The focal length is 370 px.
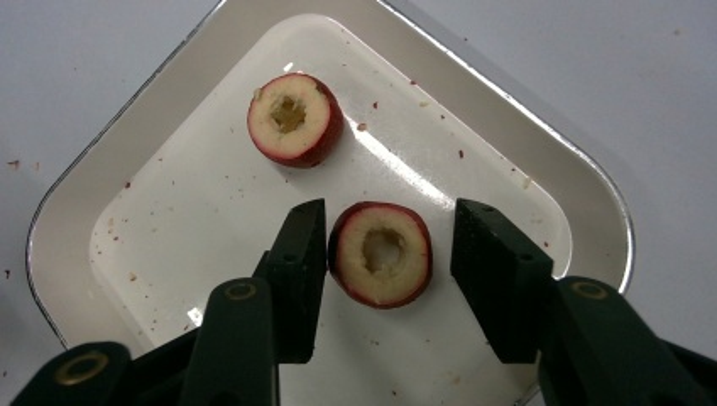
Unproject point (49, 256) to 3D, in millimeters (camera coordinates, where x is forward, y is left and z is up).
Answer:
(131, 111, -19)

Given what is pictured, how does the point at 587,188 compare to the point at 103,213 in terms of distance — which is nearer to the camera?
the point at 587,188

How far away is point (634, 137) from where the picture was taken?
11.0cm

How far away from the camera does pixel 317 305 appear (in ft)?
0.27

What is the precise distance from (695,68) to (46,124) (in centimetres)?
24.2

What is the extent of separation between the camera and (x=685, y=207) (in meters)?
0.10

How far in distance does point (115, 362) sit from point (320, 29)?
0.398 ft

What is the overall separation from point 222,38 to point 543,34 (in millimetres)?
111

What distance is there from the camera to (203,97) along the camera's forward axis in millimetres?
141

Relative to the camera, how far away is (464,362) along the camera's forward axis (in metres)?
0.11

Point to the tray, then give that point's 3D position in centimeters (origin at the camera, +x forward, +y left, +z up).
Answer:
(76,195), at (13.4, 10.4, 0.3)

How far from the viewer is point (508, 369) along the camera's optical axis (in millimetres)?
106

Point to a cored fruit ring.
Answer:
(381, 252)

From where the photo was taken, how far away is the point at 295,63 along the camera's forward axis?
13.5cm

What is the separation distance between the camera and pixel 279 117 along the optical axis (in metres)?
0.12

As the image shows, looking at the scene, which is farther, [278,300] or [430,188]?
[430,188]

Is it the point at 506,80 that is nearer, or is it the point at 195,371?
the point at 195,371

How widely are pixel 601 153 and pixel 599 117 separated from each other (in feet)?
0.04

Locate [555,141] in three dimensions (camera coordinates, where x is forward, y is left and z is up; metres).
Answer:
(0.097, -0.053, 0.016)
